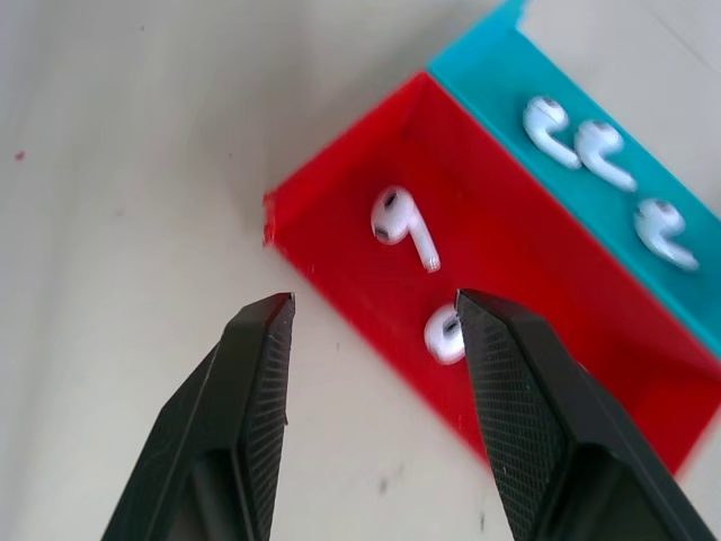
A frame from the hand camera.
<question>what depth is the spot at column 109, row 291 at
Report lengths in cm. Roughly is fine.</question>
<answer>17</answer>
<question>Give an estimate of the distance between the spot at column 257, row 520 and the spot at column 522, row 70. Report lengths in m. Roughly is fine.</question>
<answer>0.22</answer>
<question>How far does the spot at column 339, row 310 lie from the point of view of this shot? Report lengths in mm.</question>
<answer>176</answer>
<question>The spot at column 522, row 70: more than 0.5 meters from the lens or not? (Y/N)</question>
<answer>N</answer>
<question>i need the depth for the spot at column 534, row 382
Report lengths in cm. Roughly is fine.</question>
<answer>6</answer>
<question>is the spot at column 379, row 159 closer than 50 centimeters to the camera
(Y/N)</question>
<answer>Y</answer>
